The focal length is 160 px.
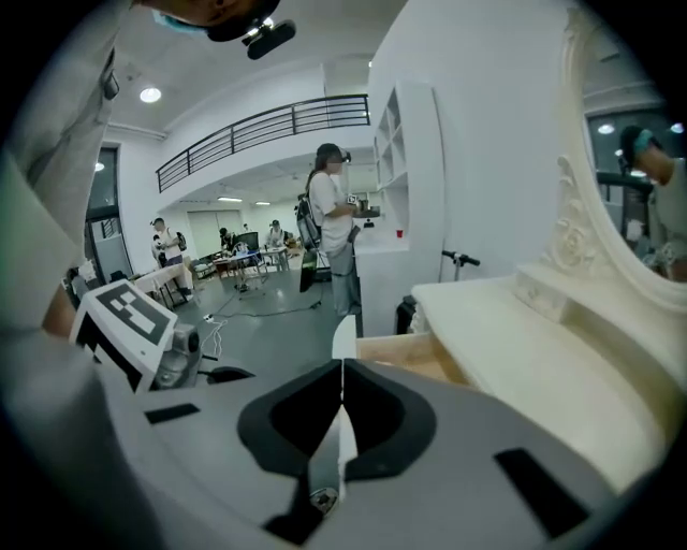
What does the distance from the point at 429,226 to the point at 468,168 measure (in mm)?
411

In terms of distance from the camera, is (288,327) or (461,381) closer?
(461,381)

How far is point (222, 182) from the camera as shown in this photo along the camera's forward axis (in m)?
3.017

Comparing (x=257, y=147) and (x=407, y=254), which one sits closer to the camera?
(x=407, y=254)

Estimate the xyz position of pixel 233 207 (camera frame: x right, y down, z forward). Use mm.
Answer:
(-3253, -2051, 4004)

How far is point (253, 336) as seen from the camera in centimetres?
146.7

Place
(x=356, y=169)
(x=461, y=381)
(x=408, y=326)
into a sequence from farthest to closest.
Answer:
(x=356, y=169)
(x=408, y=326)
(x=461, y=381)

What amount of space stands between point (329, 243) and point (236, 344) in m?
1.325

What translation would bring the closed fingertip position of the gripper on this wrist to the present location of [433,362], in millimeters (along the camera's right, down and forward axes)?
(240, 170, 262)

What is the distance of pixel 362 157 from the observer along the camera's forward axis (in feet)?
9.871

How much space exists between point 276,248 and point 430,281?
10.623 feet

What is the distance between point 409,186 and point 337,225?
56.5 cm

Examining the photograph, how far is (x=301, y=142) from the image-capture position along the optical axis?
2.508 meters

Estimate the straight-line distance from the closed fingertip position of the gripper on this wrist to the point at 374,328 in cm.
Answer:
121.8

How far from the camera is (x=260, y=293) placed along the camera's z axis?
245.6 cm

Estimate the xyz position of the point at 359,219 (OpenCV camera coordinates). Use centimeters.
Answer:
(22.0, -88.2, 237.5)

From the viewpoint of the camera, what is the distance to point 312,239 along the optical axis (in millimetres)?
1259

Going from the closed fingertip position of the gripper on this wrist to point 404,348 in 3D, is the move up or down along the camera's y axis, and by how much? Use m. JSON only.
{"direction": "down", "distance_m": 0.132}

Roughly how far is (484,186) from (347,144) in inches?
112.96

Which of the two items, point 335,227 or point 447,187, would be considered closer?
point 447,187

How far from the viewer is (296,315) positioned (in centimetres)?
177.4

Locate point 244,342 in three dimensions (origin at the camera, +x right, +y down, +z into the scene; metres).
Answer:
(-0.991, 0.636, 1.397)

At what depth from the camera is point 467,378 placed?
0.206 m

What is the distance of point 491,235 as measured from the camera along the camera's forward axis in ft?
1.846

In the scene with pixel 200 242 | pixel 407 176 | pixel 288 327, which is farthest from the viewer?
pixel 200 242

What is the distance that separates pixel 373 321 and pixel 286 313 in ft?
3.622

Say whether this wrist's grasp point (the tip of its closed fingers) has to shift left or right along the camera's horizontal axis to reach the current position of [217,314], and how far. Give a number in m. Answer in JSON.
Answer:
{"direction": "left", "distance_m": 1.807}
